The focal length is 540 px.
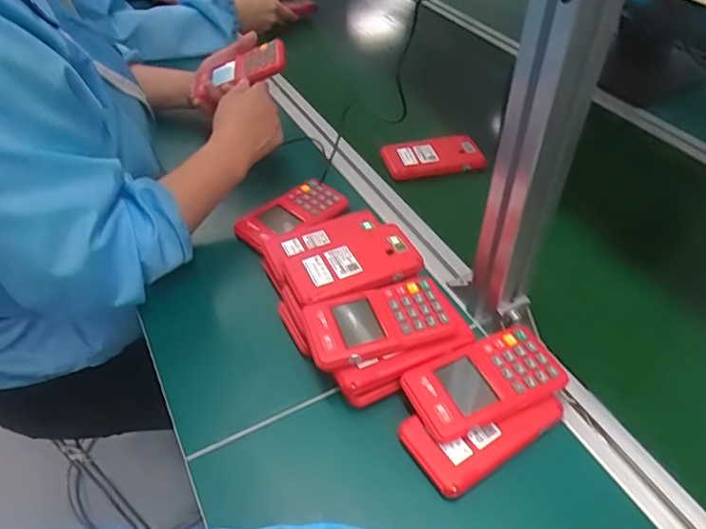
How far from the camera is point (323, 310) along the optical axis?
48.5 centimetres

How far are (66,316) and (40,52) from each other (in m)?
0.24

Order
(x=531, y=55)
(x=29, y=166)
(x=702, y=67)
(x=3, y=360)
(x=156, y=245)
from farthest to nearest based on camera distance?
(x=702, y=67), (x=3, y=360), (x=156, y=245), (x=29, y=166), (x=531, y=55)

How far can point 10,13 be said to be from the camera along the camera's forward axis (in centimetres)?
41.7

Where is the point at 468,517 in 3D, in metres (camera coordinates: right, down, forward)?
(0.097, 0.213, 0.453)

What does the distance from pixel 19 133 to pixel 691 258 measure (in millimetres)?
893

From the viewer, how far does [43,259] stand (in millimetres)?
449

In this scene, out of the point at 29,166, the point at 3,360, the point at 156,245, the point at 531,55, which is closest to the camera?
the point at 531,55

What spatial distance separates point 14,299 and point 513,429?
1.560ft

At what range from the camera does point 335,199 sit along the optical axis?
0.65m

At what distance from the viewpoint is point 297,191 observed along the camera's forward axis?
66.2cm

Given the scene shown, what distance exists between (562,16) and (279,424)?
1.209 ft

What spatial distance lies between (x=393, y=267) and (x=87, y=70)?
1.080 ft

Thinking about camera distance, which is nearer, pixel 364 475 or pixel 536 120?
pixel 536 120

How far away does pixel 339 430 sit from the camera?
1.546 ft

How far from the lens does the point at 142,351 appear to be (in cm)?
67.6

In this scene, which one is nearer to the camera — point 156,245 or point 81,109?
point 81,109

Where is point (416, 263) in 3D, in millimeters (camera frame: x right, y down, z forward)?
(63, -1, 530)

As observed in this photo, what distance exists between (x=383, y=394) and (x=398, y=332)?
5.5 cm

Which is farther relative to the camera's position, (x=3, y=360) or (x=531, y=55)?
(x=3, y=360)

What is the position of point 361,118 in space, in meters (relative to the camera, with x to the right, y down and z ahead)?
(0.011, -0.180, 0.661)

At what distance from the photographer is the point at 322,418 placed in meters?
0.47

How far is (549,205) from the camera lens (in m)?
0.43
